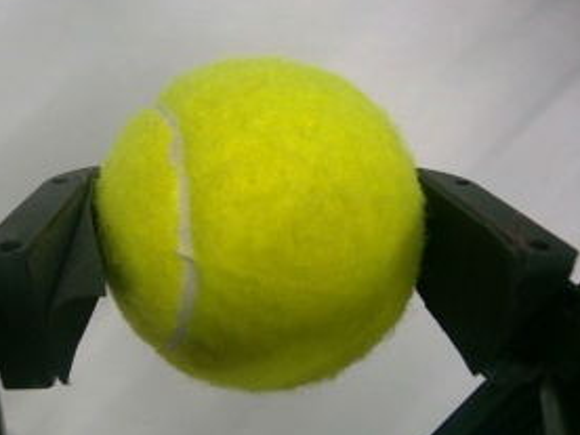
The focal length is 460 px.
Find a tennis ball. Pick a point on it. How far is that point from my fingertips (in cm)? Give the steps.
Where the fingertips would meet: at (255, 207), depth ≈ 10.8 cm
Tennis ball: at (261, 200), depth ≈ 7.7 cm
Forward = object depth − fingertip depth = 7.7 − 10.8 = -3.1 cm
Right of the fingertips ≈ 0.0 cm
Down from the fingertips ≈ 0.0 cm
Straight-line distance = √(forward² + right² + down²) = √((-3.1)² + 0.0² + 0.0²) = 3.1 cm
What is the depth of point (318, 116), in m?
0.084
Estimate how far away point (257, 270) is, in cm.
7.7
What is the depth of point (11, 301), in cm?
7.4
